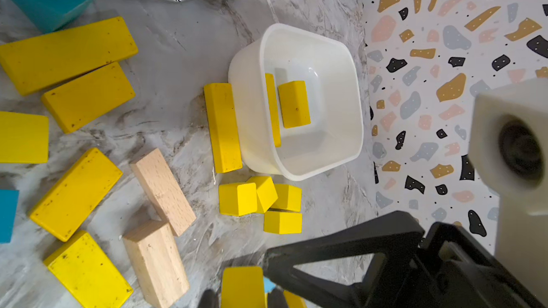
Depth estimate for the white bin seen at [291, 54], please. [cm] Roughly 40.6 cm
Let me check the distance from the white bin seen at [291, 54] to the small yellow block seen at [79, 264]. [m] Roughly 0.343 m
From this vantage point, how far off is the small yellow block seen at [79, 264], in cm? Roughly 19.5 cm
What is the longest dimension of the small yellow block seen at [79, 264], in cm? Roughly 6.2 cm
